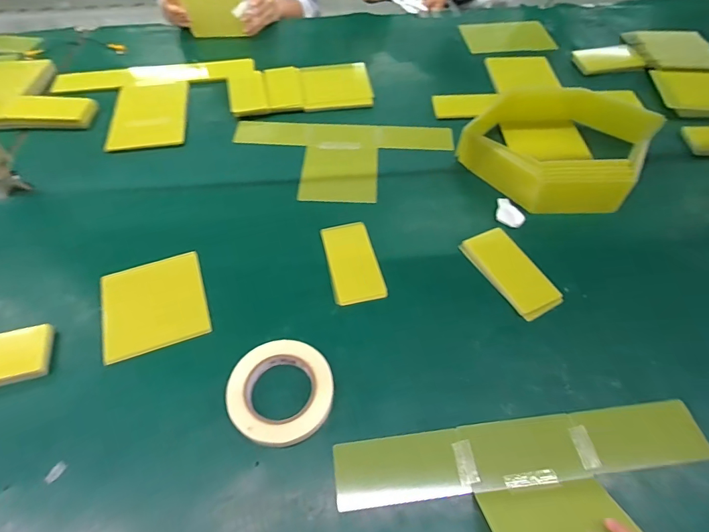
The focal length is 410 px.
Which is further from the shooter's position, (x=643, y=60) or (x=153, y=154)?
(x=643, y=60)

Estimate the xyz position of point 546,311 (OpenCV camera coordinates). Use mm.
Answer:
(261, 62, 553)

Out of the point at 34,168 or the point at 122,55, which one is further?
the point at 122,55

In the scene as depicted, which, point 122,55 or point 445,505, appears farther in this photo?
point 122,55

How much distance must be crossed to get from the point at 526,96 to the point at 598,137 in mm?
252

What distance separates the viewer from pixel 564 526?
381 millimetres

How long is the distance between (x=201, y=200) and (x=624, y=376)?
2.239 ft

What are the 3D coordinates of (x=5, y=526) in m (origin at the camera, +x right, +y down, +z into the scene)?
(-0.355, 0.265, 0.413)

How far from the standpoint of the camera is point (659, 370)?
1.734 ft

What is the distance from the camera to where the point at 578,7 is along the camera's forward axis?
3.722ft

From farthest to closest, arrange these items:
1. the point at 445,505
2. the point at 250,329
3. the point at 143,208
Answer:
the point at 143,208 → the point at 250,329 → the point at 445,505

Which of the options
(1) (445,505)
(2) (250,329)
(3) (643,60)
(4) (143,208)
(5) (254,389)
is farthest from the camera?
(3) (643,60)

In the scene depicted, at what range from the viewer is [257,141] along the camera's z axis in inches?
30.21

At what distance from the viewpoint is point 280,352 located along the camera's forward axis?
497 mm

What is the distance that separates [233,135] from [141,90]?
254 millimetres

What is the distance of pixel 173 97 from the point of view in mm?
831

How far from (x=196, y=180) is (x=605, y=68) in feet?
3.332

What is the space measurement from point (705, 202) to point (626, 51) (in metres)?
0.498

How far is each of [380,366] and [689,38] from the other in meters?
1.062

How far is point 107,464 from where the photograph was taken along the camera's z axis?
44.8cm

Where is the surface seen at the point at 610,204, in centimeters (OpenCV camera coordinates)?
(43.2, -10.4, 68.4)

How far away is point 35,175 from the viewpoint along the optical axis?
2.301 ft

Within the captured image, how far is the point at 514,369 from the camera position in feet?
1.675
